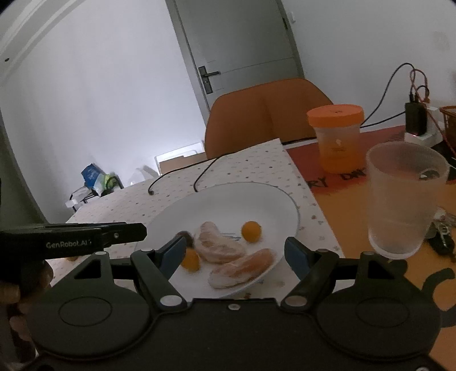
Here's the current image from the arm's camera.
the small orange fruit at (250, 231), width
(A) 2 cm (B) 5 cm (C) 9 cm
(A) 2 cm
Distance, the small orange fruit at (250, 231) to the white plate at (228, 205)?
(A) 1 cm (B) 2 cm (C) 4 cm (D) 8 cm
(D) 8 cm
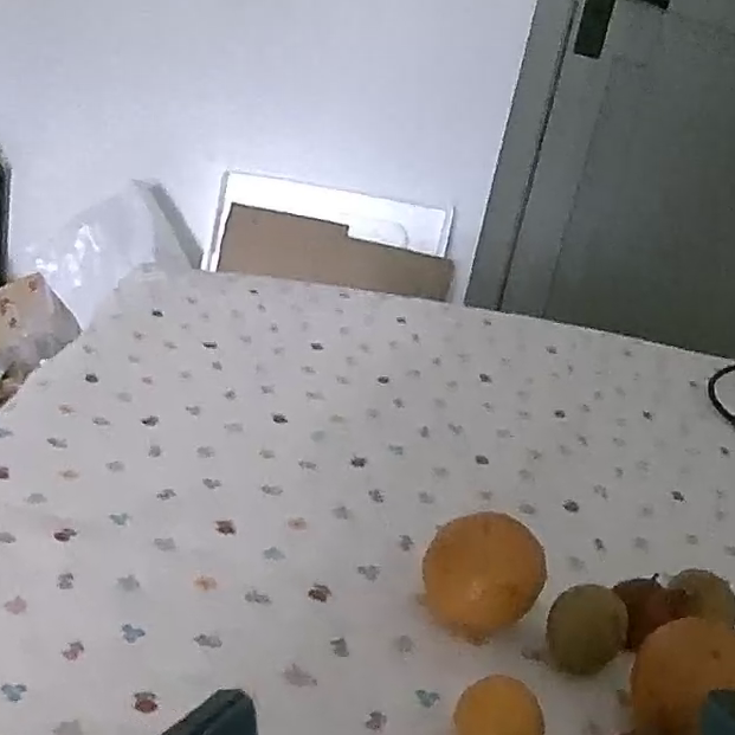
Distance, the green fruit at (586, 626) to the small orange fruit at (494, 717)?
(A) 3 cm (B) 5 cm
(B) 5 cm
